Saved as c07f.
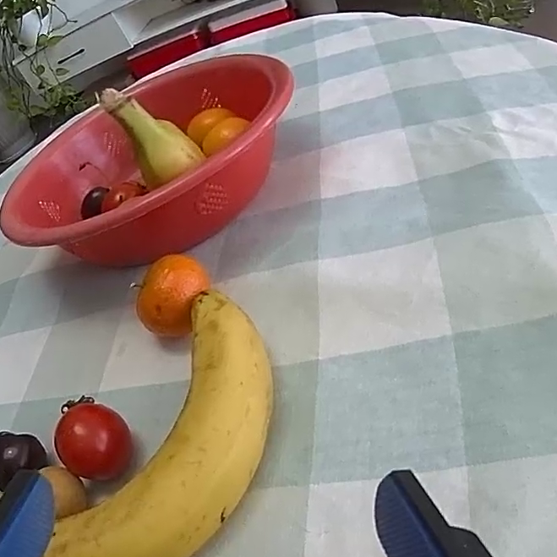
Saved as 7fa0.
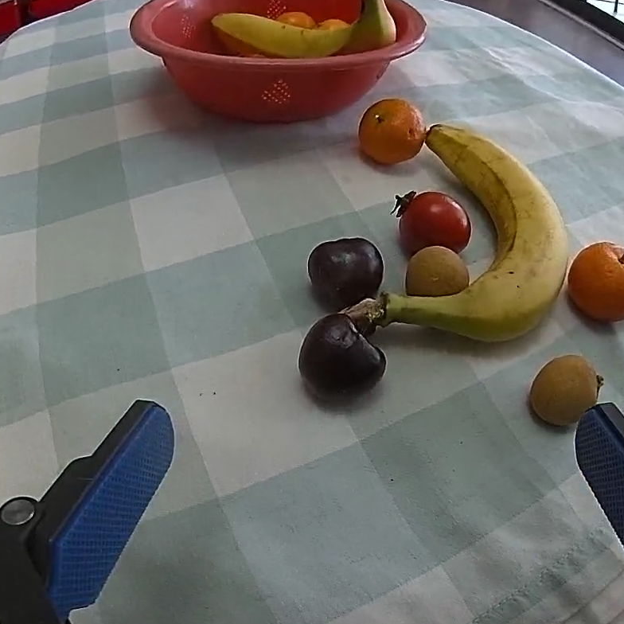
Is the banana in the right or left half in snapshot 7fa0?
right
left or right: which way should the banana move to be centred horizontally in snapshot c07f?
right
